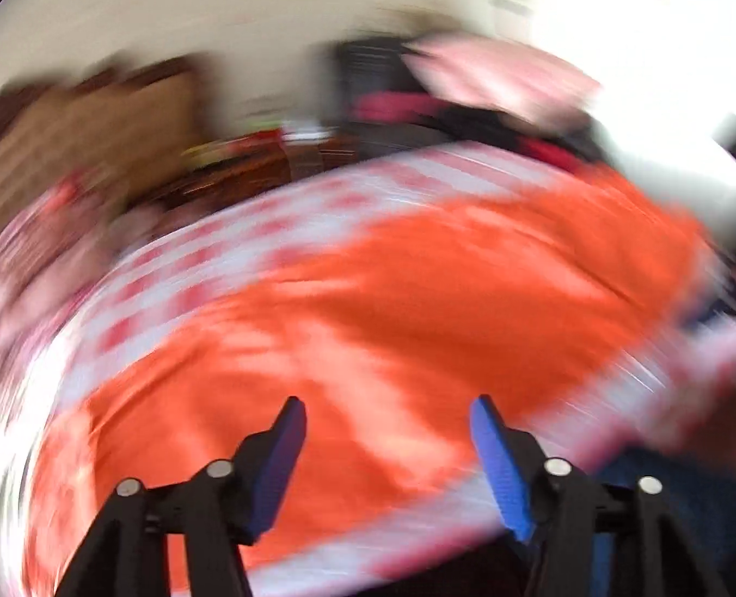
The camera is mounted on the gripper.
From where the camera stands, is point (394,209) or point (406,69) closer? Pretty sure it's point (394,209).
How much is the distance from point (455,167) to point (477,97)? It comes to 67.6 cm.
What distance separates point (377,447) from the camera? 15.8 cm or so.
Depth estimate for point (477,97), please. Approximately 95.6 cm.
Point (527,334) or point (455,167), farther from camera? The more distant is point (455,167).
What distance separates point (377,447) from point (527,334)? 11.9 cm
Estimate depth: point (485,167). About 50.7 cm.
